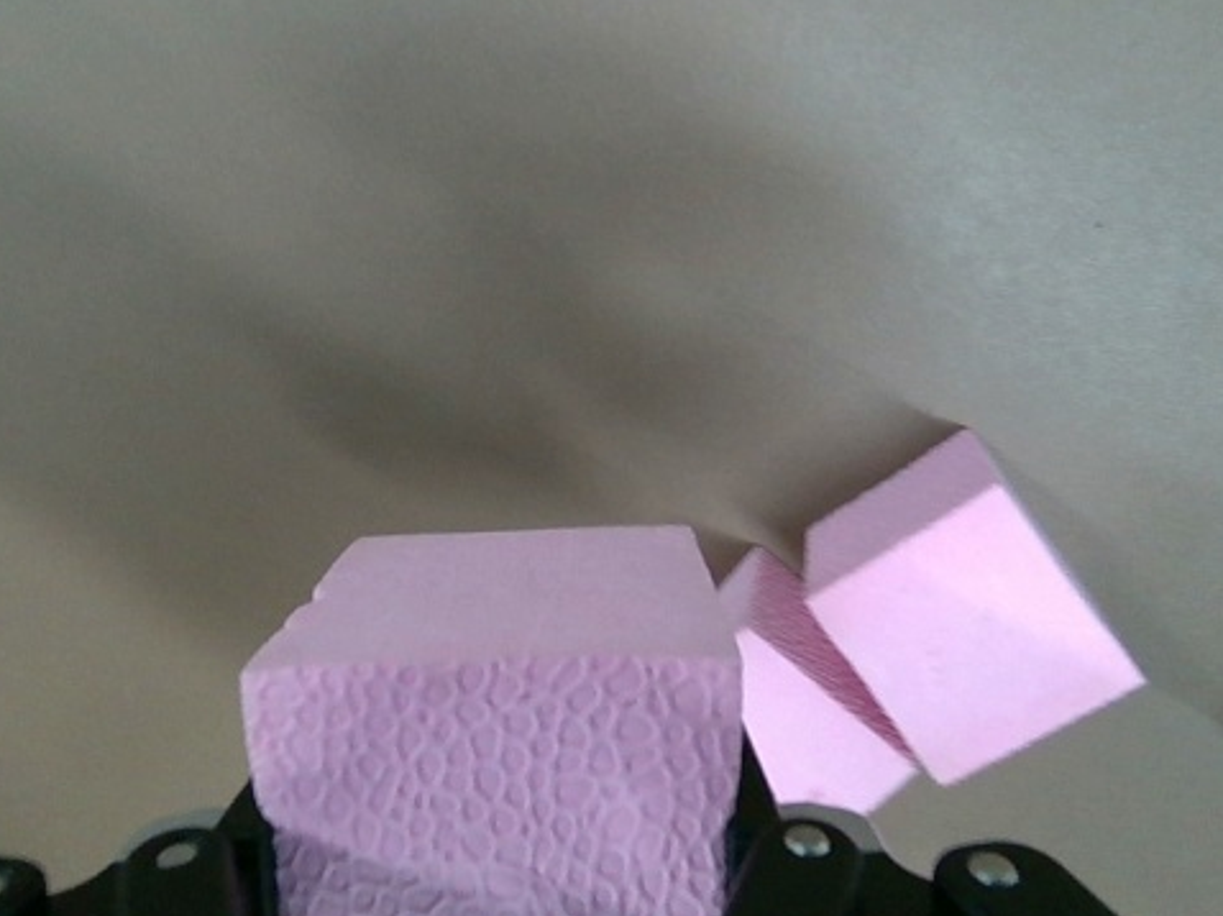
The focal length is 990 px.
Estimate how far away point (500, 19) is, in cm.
30.3
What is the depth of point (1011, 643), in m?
0.248
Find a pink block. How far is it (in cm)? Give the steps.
Position in the image: (963, 620)
Edge pixels: (867, 682), (1052, 553)
Size in the image = √((1052 - 867)² + (682 - 553)²) = 226 px
Real size ≈ 5.7 cm
Distance = focal length × real size / size in the image = 990 × 5.7 / 226 = 25.0 cm
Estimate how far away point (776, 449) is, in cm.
31.0
